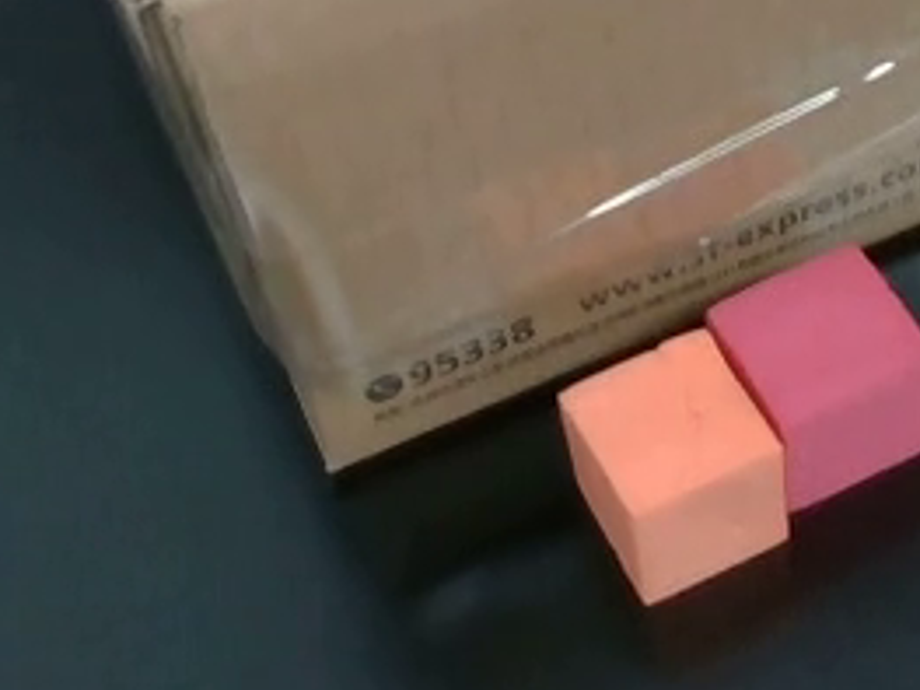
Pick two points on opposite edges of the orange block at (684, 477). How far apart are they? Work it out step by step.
Real size ≈ 4.9 cm
Endpoints: (630, 362), (728, 568)
Apparent size = √((728 − 630)² + (568 − 362)²) = 228 px
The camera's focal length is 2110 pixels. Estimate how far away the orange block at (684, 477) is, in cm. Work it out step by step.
Depth = focal length × real size ÷ apparent size = 2110 × 4.9 ÷ 228 = 45.3 cm
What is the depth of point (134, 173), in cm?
55.3
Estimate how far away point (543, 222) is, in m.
0.446
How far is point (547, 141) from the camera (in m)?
0.429
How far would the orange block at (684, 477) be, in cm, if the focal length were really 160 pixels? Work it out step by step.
Depth = focal length × real size ÷ apparent size = 160 × 4.9 ÷ 228 = 3.4 cm
